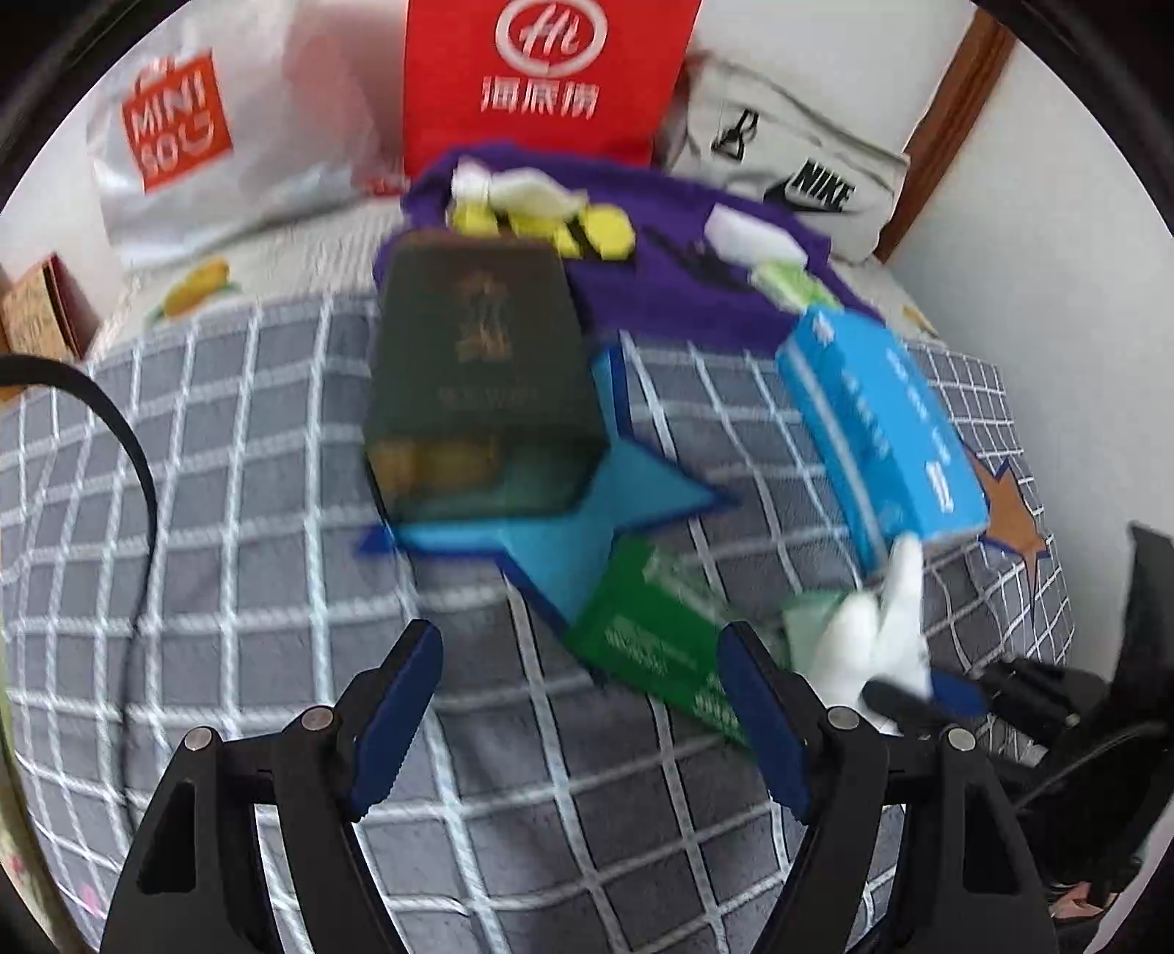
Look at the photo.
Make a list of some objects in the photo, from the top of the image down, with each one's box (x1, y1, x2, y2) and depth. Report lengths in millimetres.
- purple cloth: [402, 144, 881, 355]; 223 mm
- white plastic packaging: [451, 157, 588, 220]; 214 mm
- yellow black plush toy: [449, 202, 636, 262]; 241 mm
- white plastic packaging: [704, 205, 808, 269]; 298 mm
- dark green box: [364, 233, 608, 521]; 133 mm
- blue box: [776, 305, 988, 576]; 183 mm
- green box: [563, 536, 789, 744]; 168 mm

